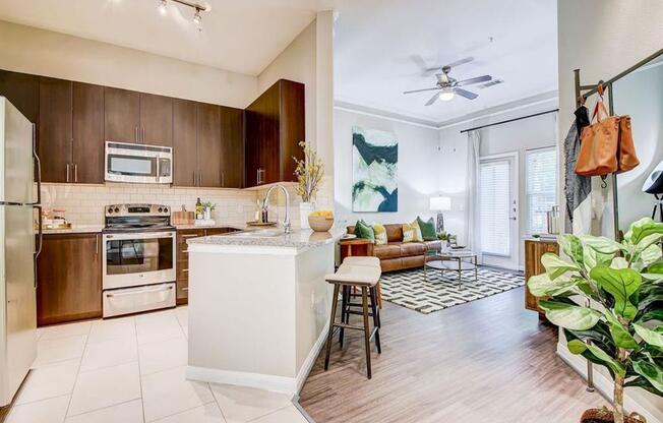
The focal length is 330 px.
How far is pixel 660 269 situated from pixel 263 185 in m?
3.52

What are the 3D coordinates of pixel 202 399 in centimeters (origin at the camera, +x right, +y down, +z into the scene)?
(-81, 118, 204)

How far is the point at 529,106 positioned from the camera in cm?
592

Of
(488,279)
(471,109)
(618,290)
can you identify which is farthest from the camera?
(471,109)

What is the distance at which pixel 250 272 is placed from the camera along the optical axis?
2.14m

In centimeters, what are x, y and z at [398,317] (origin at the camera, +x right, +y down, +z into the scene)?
(72, 115, 354)

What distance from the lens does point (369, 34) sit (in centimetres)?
381

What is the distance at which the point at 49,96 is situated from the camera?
347cm

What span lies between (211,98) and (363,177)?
311cm

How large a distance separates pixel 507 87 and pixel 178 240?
18.7ft

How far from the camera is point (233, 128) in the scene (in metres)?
4.51

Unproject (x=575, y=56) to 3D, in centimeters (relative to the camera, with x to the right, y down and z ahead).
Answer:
(182, -116, 243)

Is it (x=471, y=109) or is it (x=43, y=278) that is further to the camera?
(x=471, y=109)

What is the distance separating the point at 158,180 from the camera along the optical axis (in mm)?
4012

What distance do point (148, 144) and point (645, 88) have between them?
4520 millimetres

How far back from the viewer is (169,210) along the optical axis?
4316 millimetres

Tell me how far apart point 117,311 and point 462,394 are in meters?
3.48

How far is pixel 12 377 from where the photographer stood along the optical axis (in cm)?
199

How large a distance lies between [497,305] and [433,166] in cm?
423

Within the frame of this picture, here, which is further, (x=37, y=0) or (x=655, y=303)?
(x=37, y=0)

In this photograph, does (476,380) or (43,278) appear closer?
(476,380)

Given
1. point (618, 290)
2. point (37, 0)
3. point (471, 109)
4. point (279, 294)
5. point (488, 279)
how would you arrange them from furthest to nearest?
point (471, 109) > point (488, 279) > point (37, 0) > point (279, 294) > point (618, 290)

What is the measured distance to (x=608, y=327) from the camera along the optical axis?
1.29 meters
